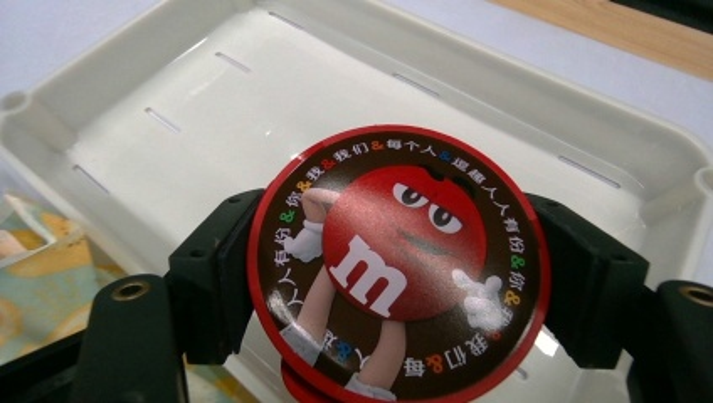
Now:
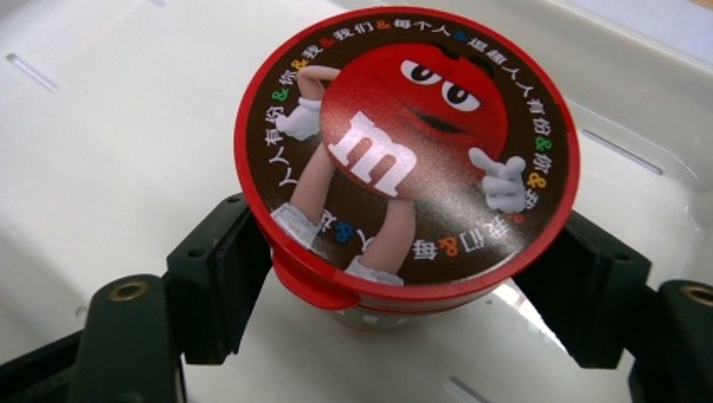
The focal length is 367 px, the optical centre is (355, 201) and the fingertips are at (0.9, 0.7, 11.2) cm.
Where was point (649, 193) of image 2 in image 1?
[610, 202]
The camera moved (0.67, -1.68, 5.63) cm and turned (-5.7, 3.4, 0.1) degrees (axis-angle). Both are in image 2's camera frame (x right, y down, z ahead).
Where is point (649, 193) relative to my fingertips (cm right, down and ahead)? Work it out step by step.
In image 1: (610, 202)
Lens distortion: small
Corrected for the turn = (610, 202) rotated by (5.7, -3.4, -0.1) degrees = (580, 166)
Disparity in x = 580 - 649 = -69 px
Pixels from centre = 580 - 355 = 225 px
Depth = (focal length * move right - pixels from centre * move ahead) / disparity = (367 * 0.67 - 225 * 5.63) / (-69) = (245.89 - 1266.75) / (-69) = -1020.86 / (-69) = 14.8 cm
Right of the camera = (x - centre x) * depth / focal length = (649 - 355) * 14.8 / 367 = 11.9 cm
Down from the camera = (y - centre y) * depth / focal length = (193 - 201) * 14.8 / 367 = -0.3 cm
From the fingertips = (right, down, depth) - fingertips = (11.9, -0.3, 14.8) - (0.9, 0.7, 11.2) = (11.0, -1.0, 3.6) cm
Between the fingers? no
